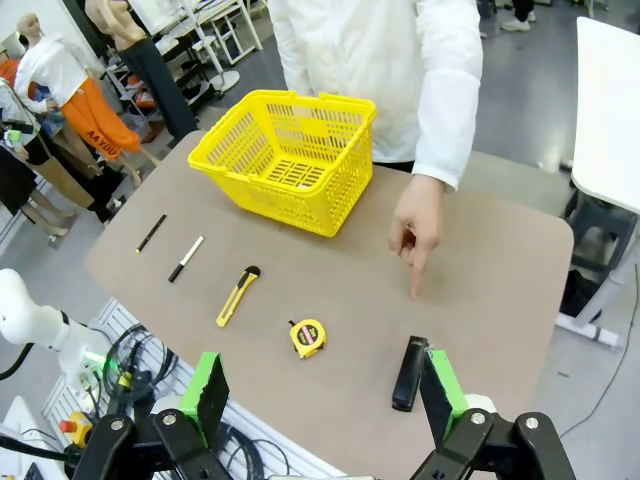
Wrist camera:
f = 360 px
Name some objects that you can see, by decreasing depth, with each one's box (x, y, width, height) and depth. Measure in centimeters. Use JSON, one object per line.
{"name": "orange pants", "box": [60, 78, 80, 82], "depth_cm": 211.4}
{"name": "mannequin", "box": [85, 0, 113, 140], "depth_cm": 203.2}
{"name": "mannequin", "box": [15, 13, 144, 172], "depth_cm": 164.4}
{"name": "white table", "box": [42, 299, 303, 181], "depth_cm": 99.2}
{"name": "yellow plastic basket", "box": [189, 90, 187, 147], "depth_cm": 89.4}
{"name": "yellow utility knife", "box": [216, 266, 45, 61], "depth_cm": 74.5}
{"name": "white table", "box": [558, 18, 82, 328], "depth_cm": 67.0}
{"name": "yellow tape measure", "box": [289, 319, 38, 39], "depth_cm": 62.3}

